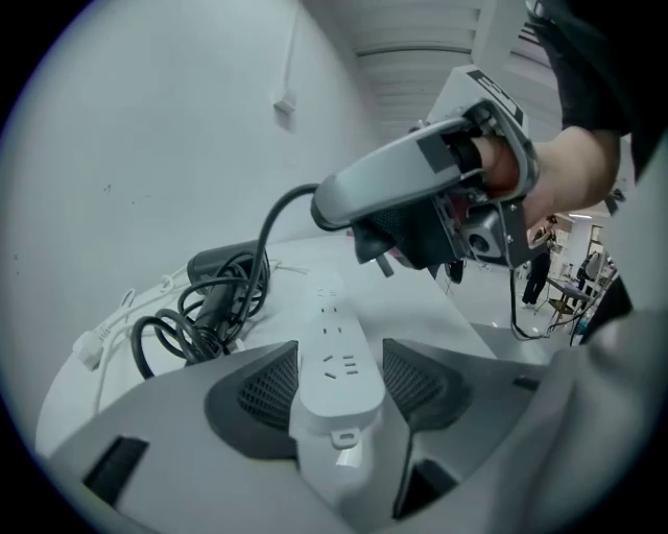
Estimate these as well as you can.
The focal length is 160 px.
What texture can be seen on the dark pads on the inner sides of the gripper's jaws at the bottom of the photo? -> The dark pads have a grid-like, textured pattern.
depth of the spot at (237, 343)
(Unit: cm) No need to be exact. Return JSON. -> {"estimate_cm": 13}
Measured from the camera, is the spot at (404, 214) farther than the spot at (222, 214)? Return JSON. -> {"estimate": false}
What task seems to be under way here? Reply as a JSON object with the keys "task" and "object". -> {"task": "gripping or handling an object on a table", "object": "white power strip"}
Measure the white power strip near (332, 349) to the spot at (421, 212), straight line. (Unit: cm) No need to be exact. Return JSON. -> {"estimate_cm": 12}
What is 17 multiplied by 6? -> 102
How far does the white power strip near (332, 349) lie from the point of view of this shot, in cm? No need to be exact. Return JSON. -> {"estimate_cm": 10}
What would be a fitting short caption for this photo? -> Gripper's view of a tabletop power strip
